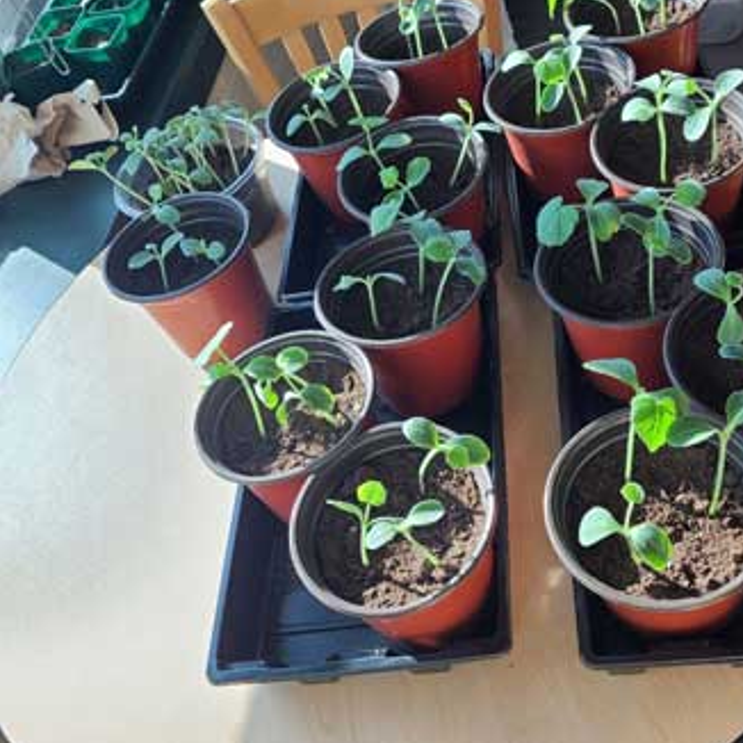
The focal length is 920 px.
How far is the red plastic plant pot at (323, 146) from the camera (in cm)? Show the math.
Opposite edges: (394, 72), (331, 211)
Real span ≈ 19.4 cm
Span in pixels = √((394 - 331)² + (211 - 72)²) = 153 px
Distance = focal length × real span / span in pixels = 920 × 19.4 / 153 = 116.7 cm
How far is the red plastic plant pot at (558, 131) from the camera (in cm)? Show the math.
Opposite edges: (547, 40), (547, 199)
Real span ≈ 19.0 cm
Span in pixels = 199 - 40 = 159 px
Distance = focal length × real span / span in pixels = 920 × 19.0 / 159 = 109.9 cm
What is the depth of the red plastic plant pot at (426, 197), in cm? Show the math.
Opposite edges: (337, 175), (486, 175)
Real span ≈ 17.6 cm
Span in pixels = 486 - 337 = 149 px
Distance = focal length × real span / span in pixels = 920 × 17.6 / 149 = 108.7 cm
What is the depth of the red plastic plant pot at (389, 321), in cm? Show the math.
Opposite edges: (404, 224), (404, 415)
Real span ≈ 19.4 cm
Span in pixels = 415 - 224 = 191 px
Distance = focal length × real span / span in pixels = 920 × 19.4 / 191 = 93.4 cm
